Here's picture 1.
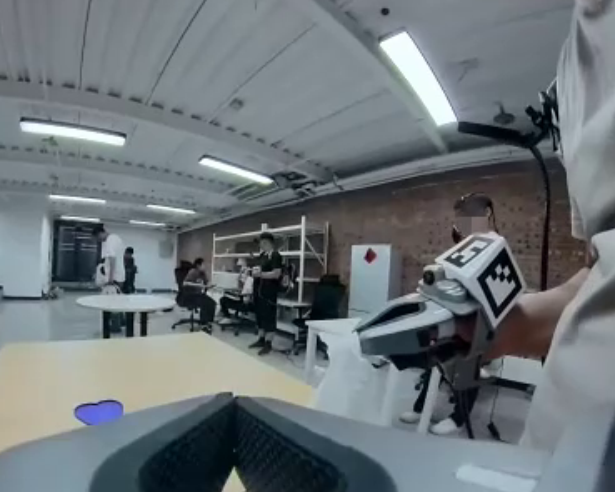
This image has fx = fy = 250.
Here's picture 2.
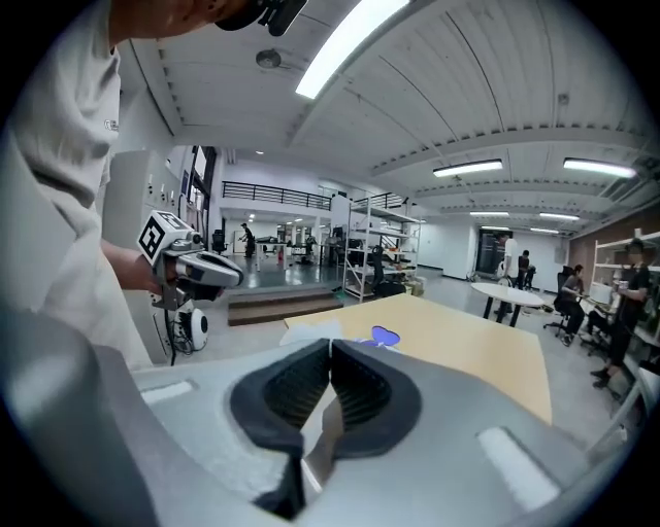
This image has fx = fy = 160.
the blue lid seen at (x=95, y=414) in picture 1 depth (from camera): 32 cm
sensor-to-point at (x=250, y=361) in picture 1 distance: 97 cm
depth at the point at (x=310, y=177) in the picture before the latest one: 440 cm
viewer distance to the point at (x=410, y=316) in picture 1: 28 cm
